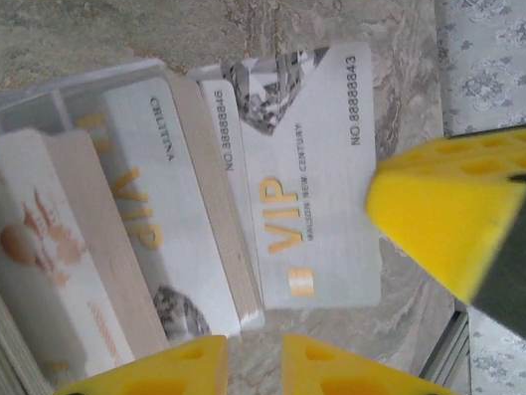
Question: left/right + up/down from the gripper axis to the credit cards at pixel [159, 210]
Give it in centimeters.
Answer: Left by 2.9 cm and up by 2.0 cm

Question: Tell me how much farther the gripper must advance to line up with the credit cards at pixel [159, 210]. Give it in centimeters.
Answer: 3.9 cm

